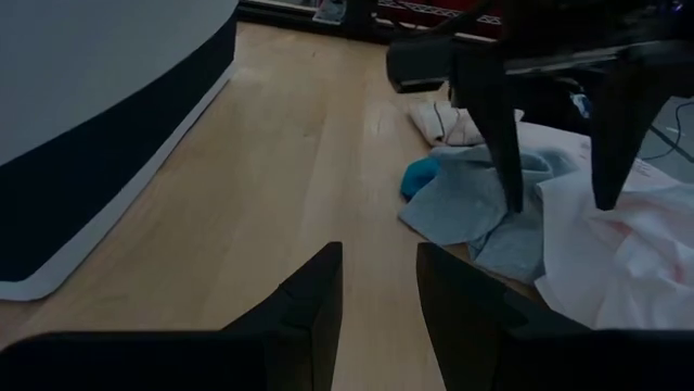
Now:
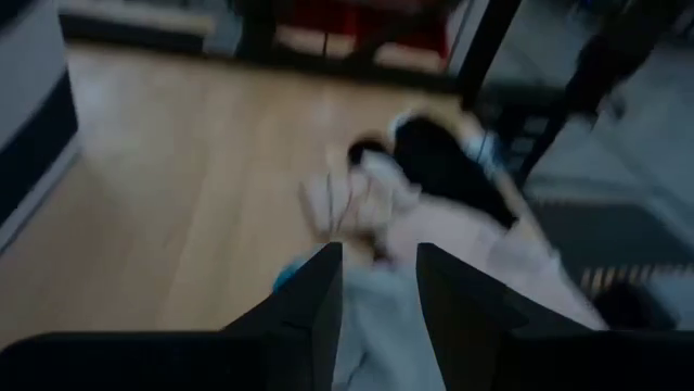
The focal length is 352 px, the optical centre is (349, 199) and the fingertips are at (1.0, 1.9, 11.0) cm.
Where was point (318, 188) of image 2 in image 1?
[426, 111]
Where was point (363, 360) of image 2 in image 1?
[505, 217]
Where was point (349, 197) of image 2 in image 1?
[457, 117]
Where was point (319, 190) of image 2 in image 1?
[428, 112]
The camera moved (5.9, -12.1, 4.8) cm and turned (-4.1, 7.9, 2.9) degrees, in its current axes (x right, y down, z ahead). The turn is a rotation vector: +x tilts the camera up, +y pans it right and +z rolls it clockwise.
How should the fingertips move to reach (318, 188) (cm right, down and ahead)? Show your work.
Same point in image 1: (426, 111)
Lens distortion: small
Without the rotation = (426, 111) rotated by (4.1, -7.9, -2.9) degrees = (372, 83)
Parallax in y = 83 - 188 = -105 px
Pixels from centre = 83 - 199 = -116 px
Depth = (focal length * move down - pixels from centre * move ahead) / parallax = (352 * (-12.1) - (-116) * 4.8) / (-105) = (-4259.2 - (-556.8)) / (-105) = -3702.4 / (-105) = 35.3 cm
Right of the camera = (x - centre x) * depth / focal length = (318 - 349) * 35.3 / 352 = -3.1 cm
Down from the camera = (y - centre y) * depth / focal length = (188 - 199) * 35.3 / 352 = -1.1 cm
From the fingertips = (right, down, depth) - fingertips = (-3.1, -1.1, 35.3) - (1.0, 1.9, 11.0) = (-4.1, -3.0, 24.3) cm
Between the fingers? no
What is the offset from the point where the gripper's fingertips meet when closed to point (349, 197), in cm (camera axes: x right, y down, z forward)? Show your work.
Same point in image 1: (457, 117)
Lens distortion: small
Without the rotation = (457, 117) rotated by (4.1, -7.9, -2.9) degrees = (403, 89)
Parallax in y = 89 - 197 = -108 px
Pixels from centre = 89 - 199 = -110 px
Depth = (focal length * move down - pixels from centre * move ahead) / parallax = (352 * (-12.1) - (-110) * 4.8) / (-108) = (-4259.2 - (-528)) / (-108) = -3731.2 / (-108) = 34.5 cm
Right of the camera = (x - centre x) * depth / focal length = (349 - 349) * 34.5 / 352 = 0.0 cm
Down from the camera = (y - centre y) * depth / focal length = (197 - 199) * 34.5 / 352 = -0.2 cm
From the fingertips = (right, down, depth) - fingertips = (0.0, -0.2, 34.5) - (1.0, 1.9, 11.0) = (-1.0, -2.1, 23.5) cm
Between the fingers? no
